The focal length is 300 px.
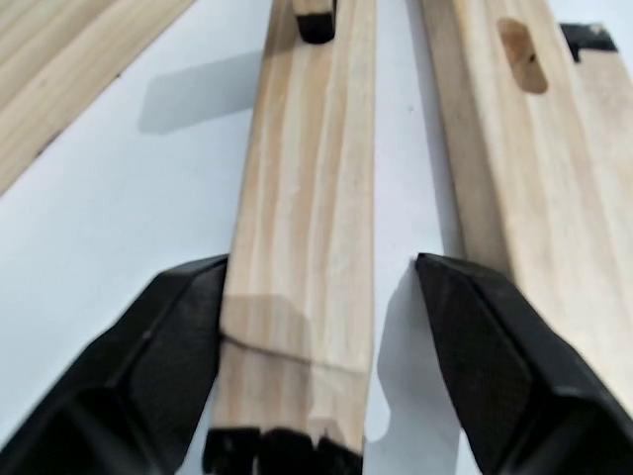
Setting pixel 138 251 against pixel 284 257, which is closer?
pixel 284 257

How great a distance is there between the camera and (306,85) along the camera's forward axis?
0.099 m

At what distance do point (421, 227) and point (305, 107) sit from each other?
0.185 feet

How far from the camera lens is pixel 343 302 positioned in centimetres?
7.5

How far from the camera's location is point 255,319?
0.075m

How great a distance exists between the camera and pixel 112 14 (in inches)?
4.94

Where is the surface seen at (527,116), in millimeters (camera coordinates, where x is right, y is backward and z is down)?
(64, -94, -42)

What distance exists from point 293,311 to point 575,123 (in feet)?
0.343

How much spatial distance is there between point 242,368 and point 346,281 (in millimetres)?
33

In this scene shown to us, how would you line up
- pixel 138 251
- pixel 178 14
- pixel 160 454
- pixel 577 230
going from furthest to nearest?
pixel 178 14, pixel 138 251, pixel 577 230, pixel 160 454

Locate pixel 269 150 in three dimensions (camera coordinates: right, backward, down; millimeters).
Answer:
(-16, -92, -31)

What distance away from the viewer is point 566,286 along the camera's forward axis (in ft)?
0.253

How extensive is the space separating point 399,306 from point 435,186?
0.155 ft

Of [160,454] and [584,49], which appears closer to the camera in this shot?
[160,454]

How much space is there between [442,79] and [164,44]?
0.420 ft

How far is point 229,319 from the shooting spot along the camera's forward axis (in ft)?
0.247

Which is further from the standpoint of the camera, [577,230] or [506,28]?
[506,28]

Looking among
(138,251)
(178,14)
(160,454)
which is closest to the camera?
(160,454)

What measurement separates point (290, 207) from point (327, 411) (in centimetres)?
5.3

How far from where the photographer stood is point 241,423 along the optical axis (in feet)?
0.217

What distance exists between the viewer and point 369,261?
0.079m

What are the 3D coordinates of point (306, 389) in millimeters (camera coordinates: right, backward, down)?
(-4, -69, 32)

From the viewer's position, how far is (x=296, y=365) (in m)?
0.071
